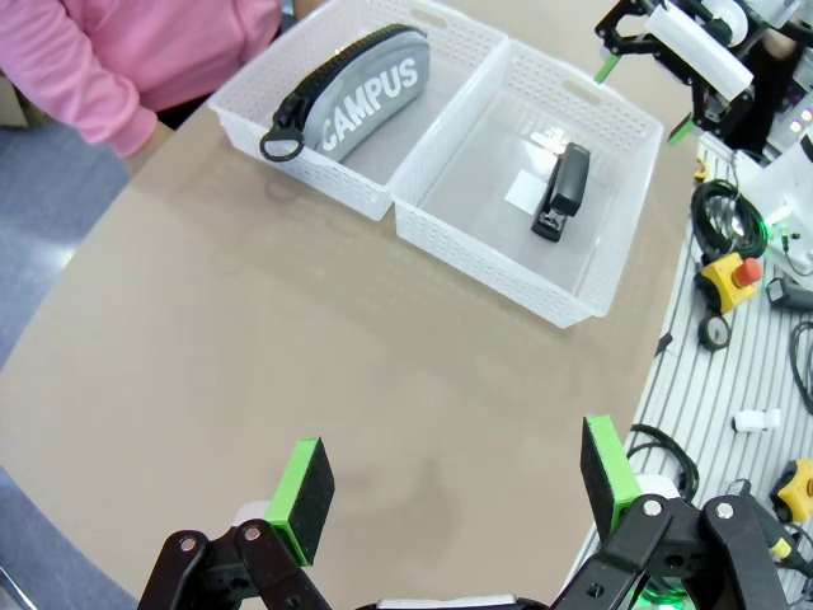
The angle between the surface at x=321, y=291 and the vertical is 90 degrees.
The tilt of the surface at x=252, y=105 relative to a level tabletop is 79 degrees.
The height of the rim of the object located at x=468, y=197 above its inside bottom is 72 millimetres.
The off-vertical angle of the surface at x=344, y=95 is 2 degrees.
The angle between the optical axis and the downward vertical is 21 degrees.
